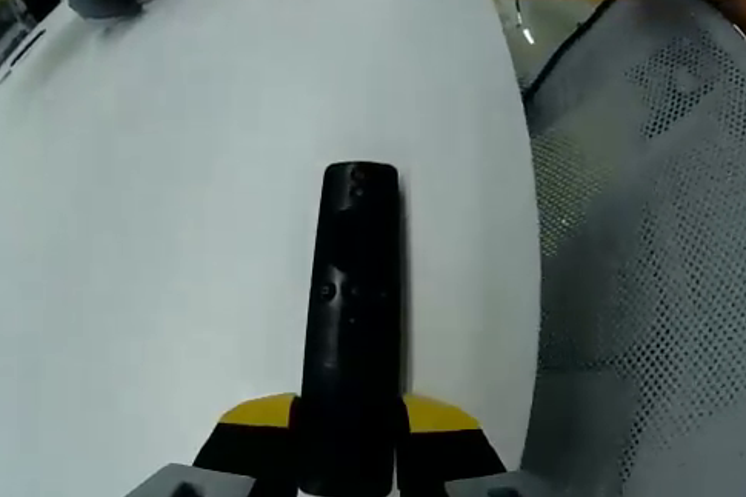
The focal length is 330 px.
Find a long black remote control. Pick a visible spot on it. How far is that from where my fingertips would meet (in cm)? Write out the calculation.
Where the fingertips would meet: pixel (346, 358), depth ≈ 12.4 cm
Long black remote control: pixel (346, 411), depth ≈ 10.0 cm
Ahead = object depth - fingertip depth = 10.0 - 12.4 = -2.4 cm
Right of the fingertips ≈ 0.1 cm
Down from the fingertips ≈ 1.1 cm
Straight-line distance = √(ahead² + right² + down²) = √((-2.4)² + 0.1² + 1.1²) = 2.6 cm
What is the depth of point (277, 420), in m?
0.083
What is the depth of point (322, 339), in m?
0.113
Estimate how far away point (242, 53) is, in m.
0.227
